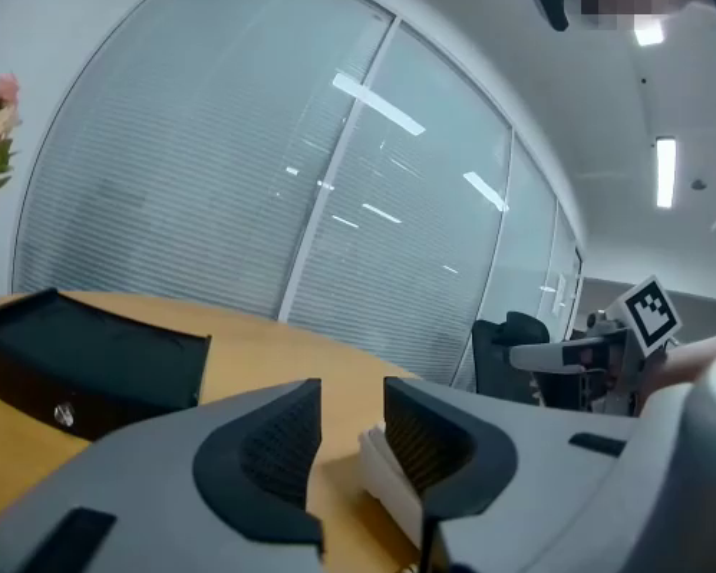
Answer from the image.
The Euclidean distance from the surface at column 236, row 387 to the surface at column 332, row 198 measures 65.9 cm.
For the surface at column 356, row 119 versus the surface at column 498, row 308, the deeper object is the surface at column 498, row 308.
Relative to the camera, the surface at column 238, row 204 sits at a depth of 61.4 cm.
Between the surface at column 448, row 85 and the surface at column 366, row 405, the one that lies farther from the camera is the surface at column 448, row 85.
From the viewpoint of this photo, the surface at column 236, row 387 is 29.8 cm away.
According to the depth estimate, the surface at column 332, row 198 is 74.3 cm from the camera.
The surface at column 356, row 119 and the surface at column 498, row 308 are 141.1 cm apart.
